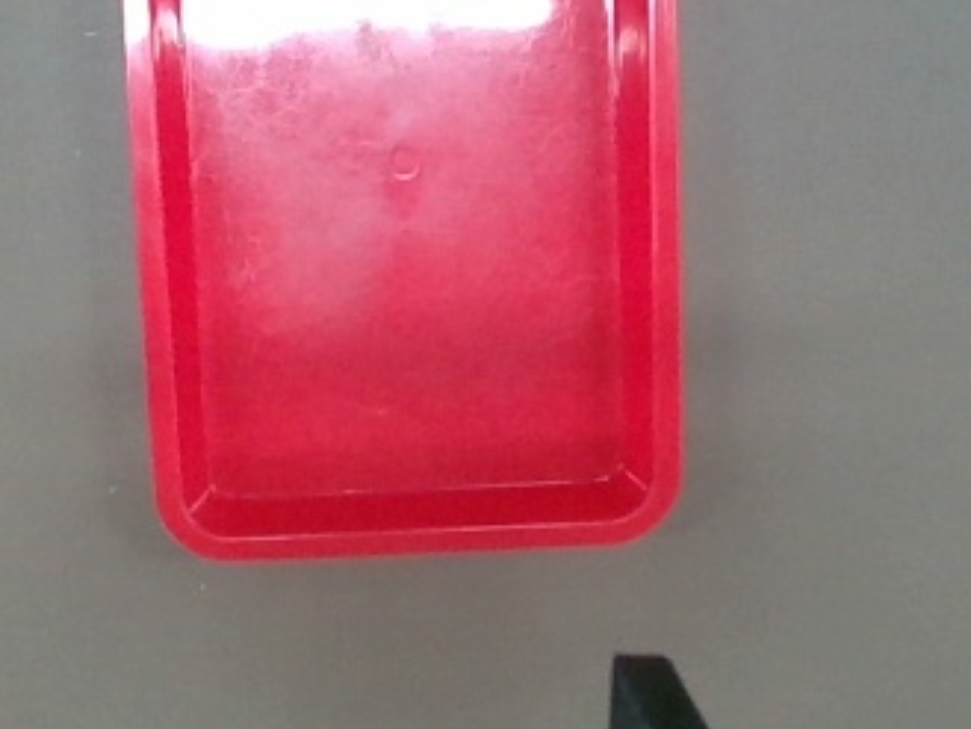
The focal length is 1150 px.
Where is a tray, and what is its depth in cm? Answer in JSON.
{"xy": [402, 81], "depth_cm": 57.3}
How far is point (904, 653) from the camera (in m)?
0.610
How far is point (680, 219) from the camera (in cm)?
55.6
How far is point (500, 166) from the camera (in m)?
0.578
